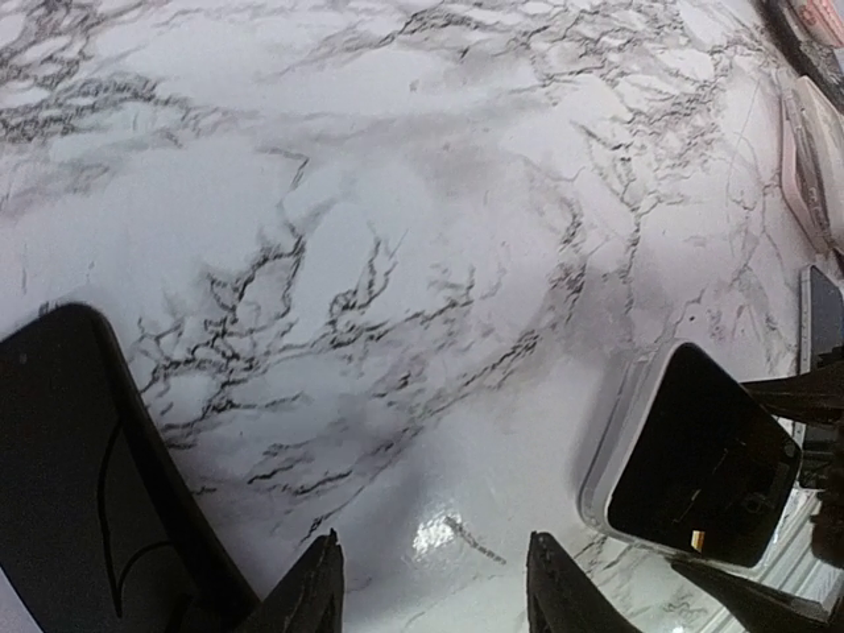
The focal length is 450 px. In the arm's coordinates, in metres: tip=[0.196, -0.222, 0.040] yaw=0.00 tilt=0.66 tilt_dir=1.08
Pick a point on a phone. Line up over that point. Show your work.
Phone: pixel (693, 474)
Where the gripper would land: (395, 518)
Error right in the image ≈ 0.110 m
Error up in the image ≈ 0.001 m
Image right, in the arm's axes = (cos(yaw), sin(yaw)) = (cos(0.00), sin(0.00)) = (1.000, 0.000)
Image up, in the arm's axes = (-sin(yaw), cos(yaw)) = (0.000, 1.000)
Move = error right × image right + error up × image up = 0.110 × (1.000, 0.000) + 0.001 × (0.000, 1.000) = (0.110, 0.001) m
Goal = tip + move = (0.196, -0.222) + (0.110, 0.001) = (0.306, -0.221) m
Length of the move = √(0.110² + 0.001²) = 0.110 m
Lined up to begin with (within 0.02 m)? 0.110 ≥ 0.02, so no
